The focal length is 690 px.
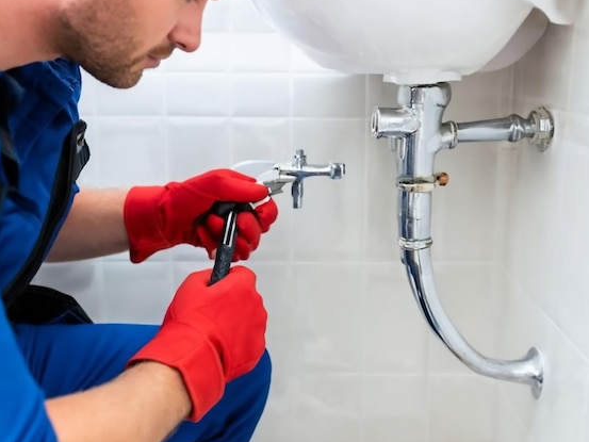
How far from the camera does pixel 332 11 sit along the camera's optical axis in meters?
0.69

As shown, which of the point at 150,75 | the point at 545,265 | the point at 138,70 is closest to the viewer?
the point at 138,70

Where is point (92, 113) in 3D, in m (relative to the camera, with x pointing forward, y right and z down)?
(1.06, -0.31, -0.17)

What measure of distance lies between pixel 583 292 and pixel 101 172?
720 mm

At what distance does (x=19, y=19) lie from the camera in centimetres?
66

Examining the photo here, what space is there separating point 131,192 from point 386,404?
0.55 metres

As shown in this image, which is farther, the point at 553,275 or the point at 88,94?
the point at 88,94

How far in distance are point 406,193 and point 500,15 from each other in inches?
10.0

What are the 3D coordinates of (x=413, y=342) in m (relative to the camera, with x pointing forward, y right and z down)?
(1.13, 0.20, 0.20)

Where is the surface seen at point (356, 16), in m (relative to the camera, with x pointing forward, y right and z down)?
(0.69, 0.06, -0.21)

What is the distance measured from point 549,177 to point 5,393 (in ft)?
2.21

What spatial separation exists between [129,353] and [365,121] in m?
0.49

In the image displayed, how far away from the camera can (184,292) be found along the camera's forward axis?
0.79 m

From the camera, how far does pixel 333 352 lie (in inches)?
44.8

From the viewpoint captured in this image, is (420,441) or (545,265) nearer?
(545,265)

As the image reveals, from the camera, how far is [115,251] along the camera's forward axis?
1014 millimetres

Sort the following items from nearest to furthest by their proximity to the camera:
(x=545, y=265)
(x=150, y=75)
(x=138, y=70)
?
(x=138, y=70) < (x=545, y=265) < (x=150, y=75)

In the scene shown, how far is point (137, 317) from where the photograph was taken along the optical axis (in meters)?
1.13

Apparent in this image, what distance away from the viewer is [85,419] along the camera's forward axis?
56 centimetres

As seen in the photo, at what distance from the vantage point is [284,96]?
1055 millimetres

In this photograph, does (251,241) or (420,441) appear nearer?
(251,241)

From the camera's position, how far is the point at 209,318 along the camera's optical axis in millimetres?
733

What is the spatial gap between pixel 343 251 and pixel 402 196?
24 centimetres
